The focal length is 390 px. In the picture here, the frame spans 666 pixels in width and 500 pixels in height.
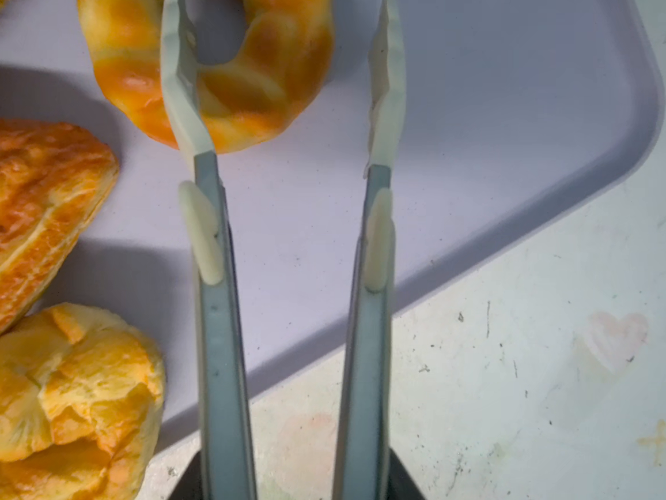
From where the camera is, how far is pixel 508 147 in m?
0.204

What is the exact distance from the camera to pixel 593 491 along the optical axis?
245 mm

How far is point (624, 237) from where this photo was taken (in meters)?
0.226

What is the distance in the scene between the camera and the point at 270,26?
149mm

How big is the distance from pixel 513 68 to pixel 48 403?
9.73 inches

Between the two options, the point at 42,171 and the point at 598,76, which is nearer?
the point at 42,171

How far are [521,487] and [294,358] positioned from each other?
0.495 ft

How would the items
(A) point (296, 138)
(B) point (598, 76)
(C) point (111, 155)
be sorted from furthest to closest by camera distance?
(B) point (598, 76)
(A) point (296, 138)
(C) point (111, 155)

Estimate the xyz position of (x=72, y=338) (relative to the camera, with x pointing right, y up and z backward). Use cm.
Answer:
(-10.5, -3.3, -14.5)

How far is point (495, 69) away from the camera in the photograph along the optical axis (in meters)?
0.197

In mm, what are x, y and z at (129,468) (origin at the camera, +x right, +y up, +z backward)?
(-81, -81, -147)

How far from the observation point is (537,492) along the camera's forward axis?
239mm

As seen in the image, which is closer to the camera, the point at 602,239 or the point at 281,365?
the point at 281,365

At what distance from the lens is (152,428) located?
0.158 m

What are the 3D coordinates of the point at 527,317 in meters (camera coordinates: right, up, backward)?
(0.102, -0.033, -0.222)

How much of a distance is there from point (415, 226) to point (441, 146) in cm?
3.8

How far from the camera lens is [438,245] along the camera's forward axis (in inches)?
8.07

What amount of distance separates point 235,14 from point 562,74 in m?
0.159

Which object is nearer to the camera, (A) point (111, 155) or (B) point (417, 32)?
(A) point (111, 155)

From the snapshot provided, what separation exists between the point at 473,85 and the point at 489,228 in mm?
66

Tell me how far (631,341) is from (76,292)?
0.293 m

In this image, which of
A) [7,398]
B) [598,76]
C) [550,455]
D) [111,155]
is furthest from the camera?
[550,455]

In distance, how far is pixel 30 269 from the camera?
143mm
